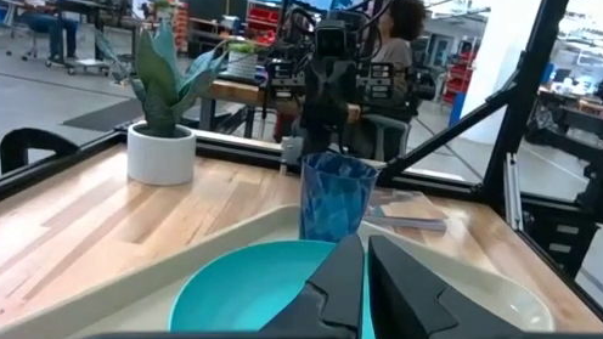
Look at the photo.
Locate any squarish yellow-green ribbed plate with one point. not in this picture
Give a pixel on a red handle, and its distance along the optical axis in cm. no red handle visible
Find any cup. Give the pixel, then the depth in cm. (336, 196), 44 centimeters
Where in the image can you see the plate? (238, 291)
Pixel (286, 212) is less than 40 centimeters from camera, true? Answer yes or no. no
